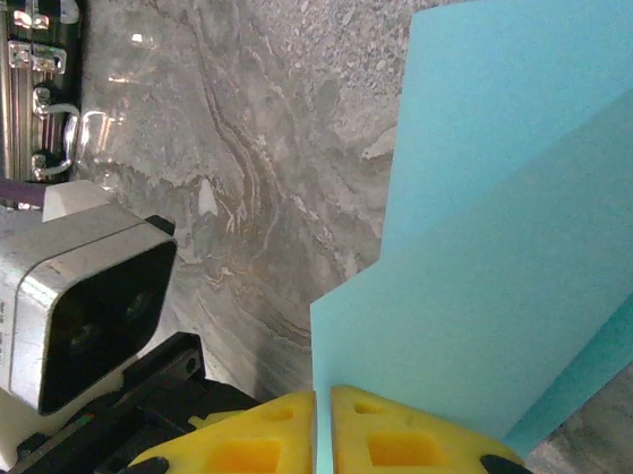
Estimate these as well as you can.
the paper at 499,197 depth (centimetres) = 8.1
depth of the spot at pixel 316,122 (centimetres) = 14.0
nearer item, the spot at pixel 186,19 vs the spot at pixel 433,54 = spot at pixel 433,54
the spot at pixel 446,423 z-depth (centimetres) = 7.3
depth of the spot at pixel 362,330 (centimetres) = 9.0
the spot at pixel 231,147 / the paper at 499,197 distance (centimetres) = 13.1
